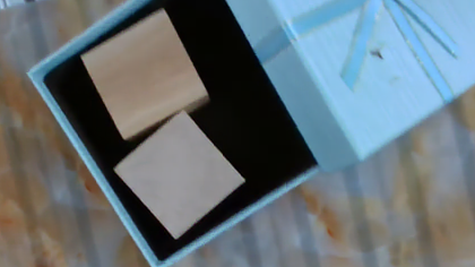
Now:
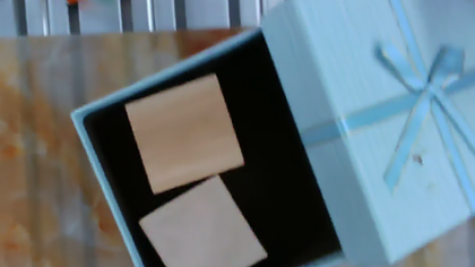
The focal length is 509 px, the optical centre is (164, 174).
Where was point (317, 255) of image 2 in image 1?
[295, 172]
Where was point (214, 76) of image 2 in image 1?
[163, 10]
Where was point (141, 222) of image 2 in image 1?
[116, 169]
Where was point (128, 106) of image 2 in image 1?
[84, 57]
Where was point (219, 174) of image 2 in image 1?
[185, 110]
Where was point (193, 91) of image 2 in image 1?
[145, 28]
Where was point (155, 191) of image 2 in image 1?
[125, 137]
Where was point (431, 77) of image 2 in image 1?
out of view
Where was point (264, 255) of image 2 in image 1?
[242, 180]
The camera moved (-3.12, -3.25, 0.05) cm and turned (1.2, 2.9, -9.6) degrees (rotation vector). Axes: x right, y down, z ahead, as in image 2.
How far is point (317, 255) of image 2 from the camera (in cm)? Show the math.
Same point in image 1: (295, 172)
Lens distortion: small
Without the rotation = (295, 172) rotated by (-1.2, -2.9, 9.6) degrees = (266, 202)
Disparity in y = 202 - 255 = -53 px
Pixels from centre = 202 - 174 = 28 px
Depth = (focal length · move down - pixels from centre · move ahead) / disparity = (509 · (-3.25) - 28 · 0.05) / (-53) = (-1654.25 - 1.4) / (-53) = -1655.65 / (-53) = 31.2 cm
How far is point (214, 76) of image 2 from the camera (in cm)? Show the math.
Same point in image 1: (163, 10)
Lens distortion: small
Without the rotation = (163, 10) rotated by (-1.2, -2.9, 9.6) degrees = (164, 22)
Disparity in y = 22 - 76 = -54 px
Pixels from centre = 22 - 174 = -152 px
Depth = (focal length · move down - pixels from centre · move ahead) / disparity = (509 · (-3.25) - (-152) · 0.05) / (-54) = (-1654.25 - (-7.6)) / (-54) = -1646.65 / (-54) = 30.5 cm
